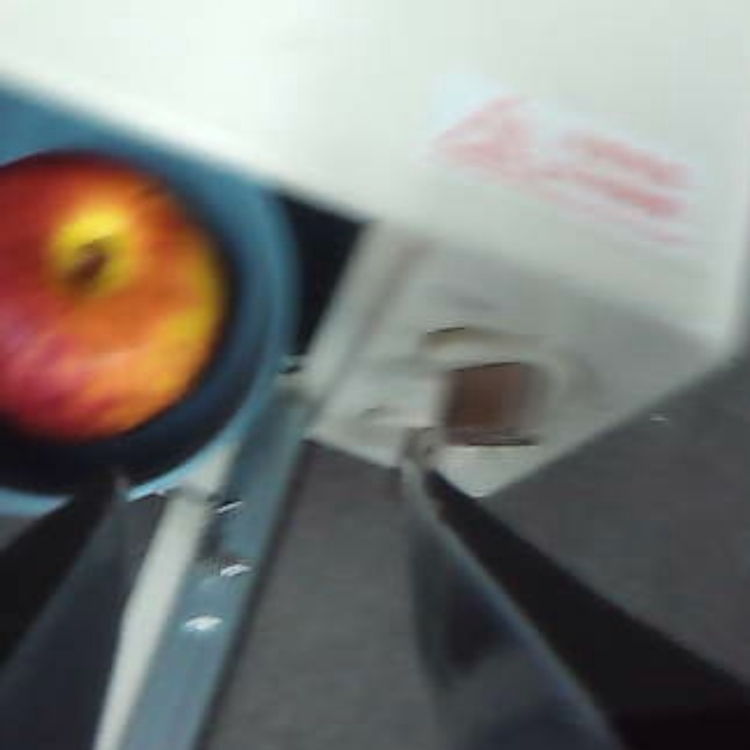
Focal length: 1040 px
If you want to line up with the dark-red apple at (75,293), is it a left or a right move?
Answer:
My answer: left.
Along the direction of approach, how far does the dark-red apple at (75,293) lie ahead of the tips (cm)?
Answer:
Something like 11cm.
